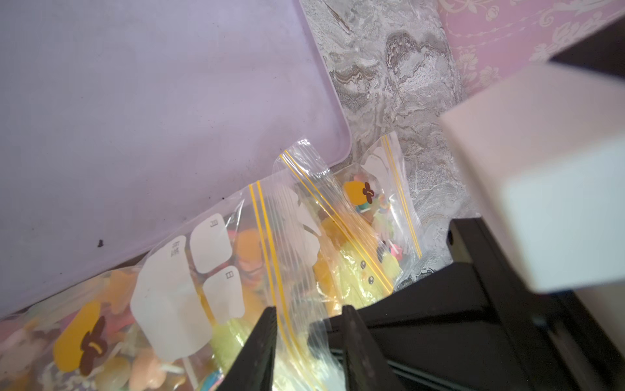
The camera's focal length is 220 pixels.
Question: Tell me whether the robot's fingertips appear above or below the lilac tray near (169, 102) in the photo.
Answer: Below

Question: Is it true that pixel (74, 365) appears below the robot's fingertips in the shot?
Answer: Yes

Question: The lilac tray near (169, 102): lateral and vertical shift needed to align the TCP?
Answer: Left: 12.3 cm / up: 6.7 cm

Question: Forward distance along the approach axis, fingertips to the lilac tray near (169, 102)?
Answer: 14.2 cm

